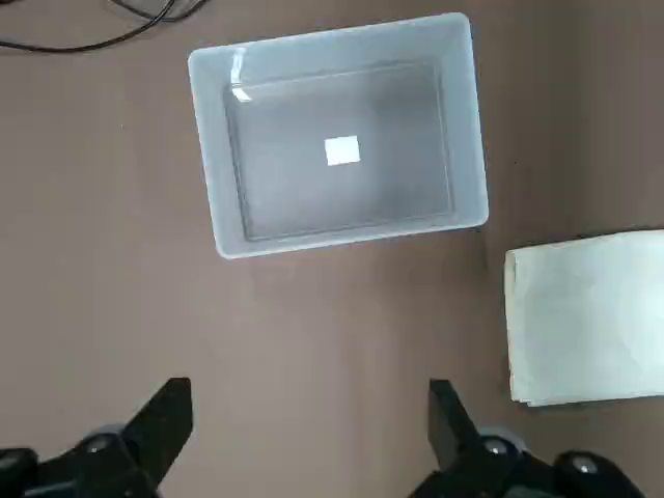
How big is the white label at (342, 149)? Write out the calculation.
Real size ≈ 4.5 cm
Endpoints: (326, 152), (358, 148)
Size in pixels = √((358 - 326)² + (152 - 148)²) = 32 px
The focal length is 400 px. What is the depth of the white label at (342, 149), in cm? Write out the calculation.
Depth = focal length × real size / size in pixels = 400 × 4.5 / 32 = 56.2 cm
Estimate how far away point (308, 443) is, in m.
0.60
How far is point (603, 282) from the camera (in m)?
0.56
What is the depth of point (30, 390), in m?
0.60
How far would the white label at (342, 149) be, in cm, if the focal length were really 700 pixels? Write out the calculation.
Depth = focal length × real size / size in pixels = 700 × 4.5 / 32 = 98.4 cm
